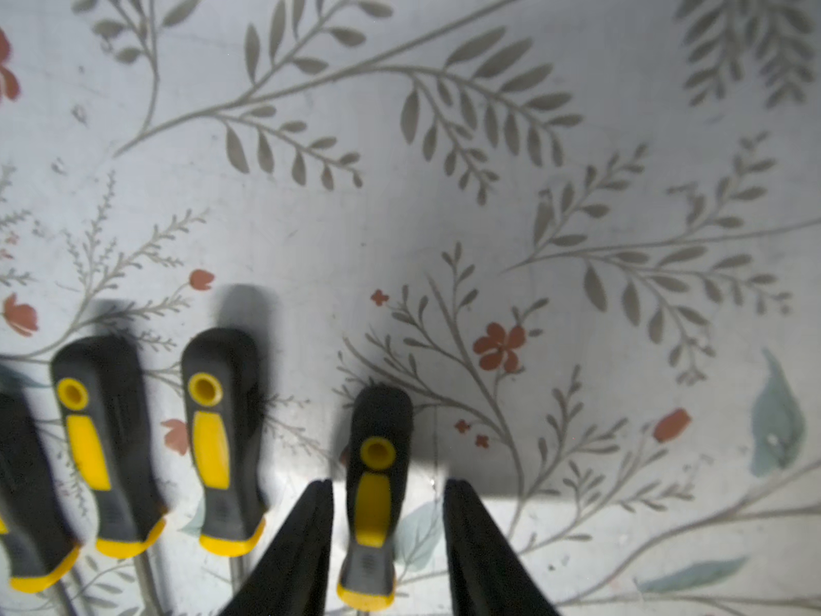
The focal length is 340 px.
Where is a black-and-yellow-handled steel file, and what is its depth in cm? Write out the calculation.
Location: (381, 409)
Opposite edges: (347, 495), (402, 501)
Apparent size = √((402 − 347)² + (501 − 495)²) = 55 px
True size ≈ 1.4 cm
Distance from the camera = focal length × true size / apparent size = 340 × 1.4 / 55 = 8.7 cm
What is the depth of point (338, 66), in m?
0.078
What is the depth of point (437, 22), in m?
0.075
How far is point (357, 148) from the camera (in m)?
0.082
